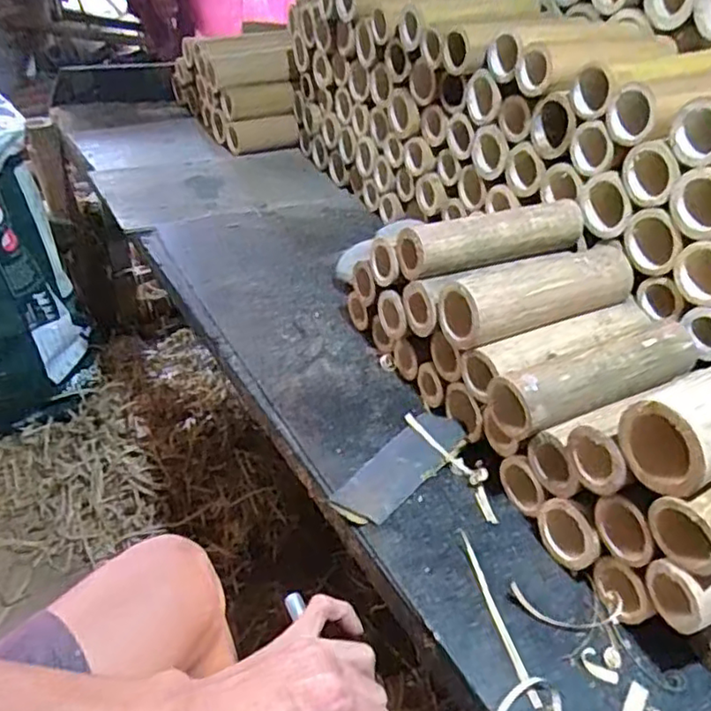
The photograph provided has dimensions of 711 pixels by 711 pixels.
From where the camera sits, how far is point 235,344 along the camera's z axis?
0.68 m

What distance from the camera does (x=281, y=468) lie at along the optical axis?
3.637ft

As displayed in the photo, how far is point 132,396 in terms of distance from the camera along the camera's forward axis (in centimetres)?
110.2

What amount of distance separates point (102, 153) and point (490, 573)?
3.108 ft

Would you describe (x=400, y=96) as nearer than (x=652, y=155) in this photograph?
No

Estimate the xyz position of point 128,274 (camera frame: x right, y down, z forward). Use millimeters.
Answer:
(-481, -171, 1345)

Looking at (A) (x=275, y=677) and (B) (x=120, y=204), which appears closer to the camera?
(A) (x=275, y=677)

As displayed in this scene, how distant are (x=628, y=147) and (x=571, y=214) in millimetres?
78

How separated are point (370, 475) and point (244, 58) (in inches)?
33.54

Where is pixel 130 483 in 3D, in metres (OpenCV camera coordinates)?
(-0.389, 0.222, 1.098)

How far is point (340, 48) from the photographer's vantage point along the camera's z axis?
0.89 meters

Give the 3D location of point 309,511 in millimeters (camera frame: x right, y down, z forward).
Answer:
(-82, 277, 1129)

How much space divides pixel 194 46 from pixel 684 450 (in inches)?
42.73

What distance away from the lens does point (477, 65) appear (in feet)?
2.24

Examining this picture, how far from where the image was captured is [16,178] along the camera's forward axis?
1.07 meters

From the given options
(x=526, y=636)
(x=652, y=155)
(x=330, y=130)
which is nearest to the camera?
(x=526, y=636)

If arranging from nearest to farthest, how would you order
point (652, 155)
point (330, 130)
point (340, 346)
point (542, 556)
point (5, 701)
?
1. point (5, 701)
2. point (542, 556)
3. point (652, 155)
4. point (340, 346)
5. point (330, 130)

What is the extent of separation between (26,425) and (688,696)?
121.6 cm

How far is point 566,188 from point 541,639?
419mm

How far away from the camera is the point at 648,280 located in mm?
578

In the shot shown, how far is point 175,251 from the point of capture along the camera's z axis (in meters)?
0.84

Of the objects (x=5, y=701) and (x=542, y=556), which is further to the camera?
(x=542, y=556)

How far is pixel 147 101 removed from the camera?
126.4cm
